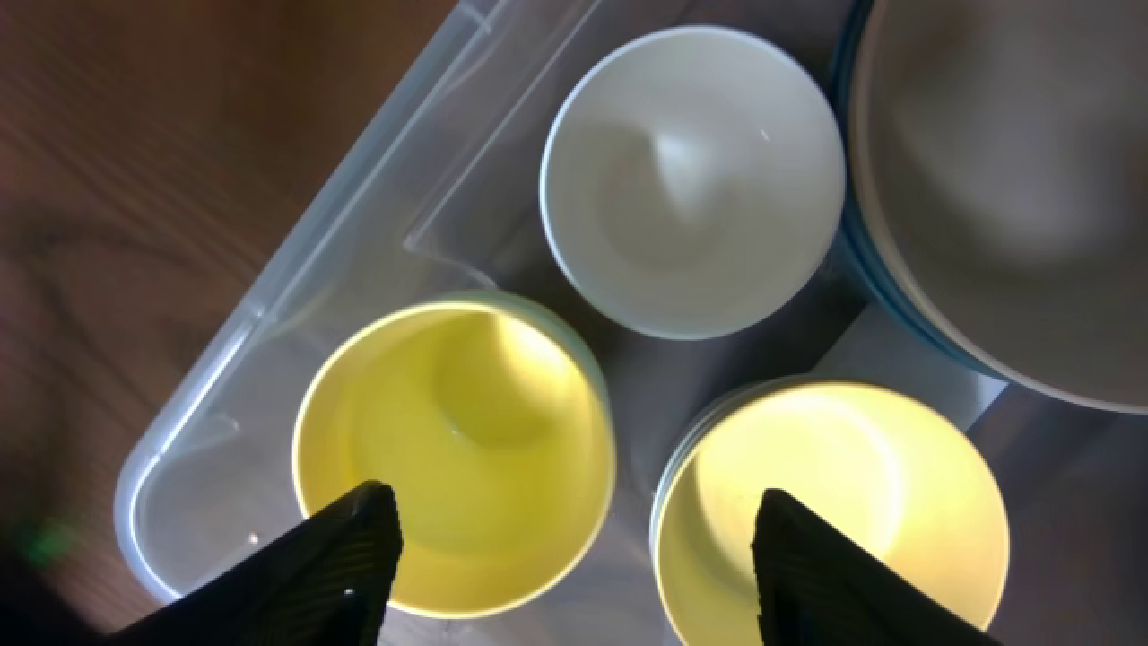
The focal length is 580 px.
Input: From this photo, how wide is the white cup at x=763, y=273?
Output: 7.6 cm
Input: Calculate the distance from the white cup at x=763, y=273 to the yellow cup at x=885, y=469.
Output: 13.3 cm
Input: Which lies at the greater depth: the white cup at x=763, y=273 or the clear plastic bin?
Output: the clear plastic bin
